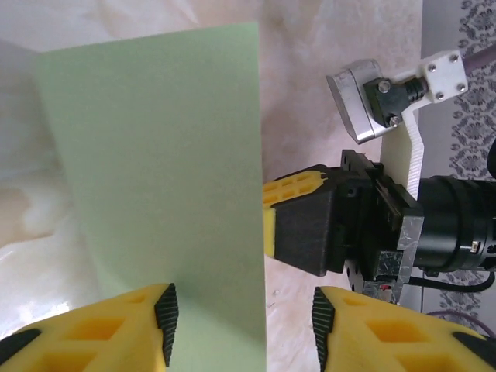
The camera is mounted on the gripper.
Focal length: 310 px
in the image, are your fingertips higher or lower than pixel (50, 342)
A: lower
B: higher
B: higher
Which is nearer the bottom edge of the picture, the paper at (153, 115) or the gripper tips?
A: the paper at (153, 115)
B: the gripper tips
B: the gripper tips
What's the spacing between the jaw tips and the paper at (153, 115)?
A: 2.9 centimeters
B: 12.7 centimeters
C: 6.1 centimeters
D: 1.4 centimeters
C: 6.1 centimeters
